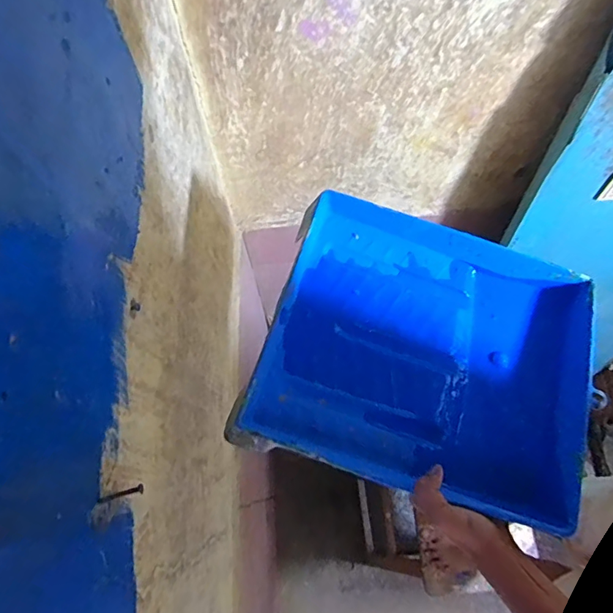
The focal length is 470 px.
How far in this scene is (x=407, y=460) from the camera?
485mm

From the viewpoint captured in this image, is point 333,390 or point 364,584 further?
point 364,584

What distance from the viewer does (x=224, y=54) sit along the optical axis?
65.6 centimetres

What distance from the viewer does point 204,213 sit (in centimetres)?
72.2

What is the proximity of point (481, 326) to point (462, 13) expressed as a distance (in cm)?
42.2

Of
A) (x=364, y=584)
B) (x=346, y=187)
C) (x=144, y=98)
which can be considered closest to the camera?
(x=144, y=98)

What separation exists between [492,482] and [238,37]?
629 millimetres

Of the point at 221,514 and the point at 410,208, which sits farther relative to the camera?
the point at 410,208

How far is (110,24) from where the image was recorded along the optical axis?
39.3cm

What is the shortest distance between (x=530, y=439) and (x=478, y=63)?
0.544 m

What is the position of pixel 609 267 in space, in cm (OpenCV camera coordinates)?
(77.7, -10.1, 120.9)

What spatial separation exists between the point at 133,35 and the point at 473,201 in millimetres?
832

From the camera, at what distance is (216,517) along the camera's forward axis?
725 millimetres

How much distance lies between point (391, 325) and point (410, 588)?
1.577m

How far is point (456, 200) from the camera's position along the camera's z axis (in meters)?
1.057

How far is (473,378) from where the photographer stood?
21.21 inches

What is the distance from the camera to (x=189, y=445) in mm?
587

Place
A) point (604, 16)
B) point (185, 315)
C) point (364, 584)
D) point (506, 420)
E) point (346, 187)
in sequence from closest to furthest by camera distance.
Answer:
1. point (506, 420)
2. point (185, 315)
3. point (604, 16)
4. point (346, 187)
5. point (364, 584)

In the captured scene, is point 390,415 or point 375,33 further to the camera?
point 375,33

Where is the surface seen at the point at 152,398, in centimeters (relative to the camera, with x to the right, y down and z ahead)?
(-15.2, 9.1, 46.5)

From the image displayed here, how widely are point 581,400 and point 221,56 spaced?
2.084 ft

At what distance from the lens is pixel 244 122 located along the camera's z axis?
77.8 centimetres

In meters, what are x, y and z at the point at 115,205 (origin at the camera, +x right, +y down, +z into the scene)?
(-0.158, -0.084, 0.389)
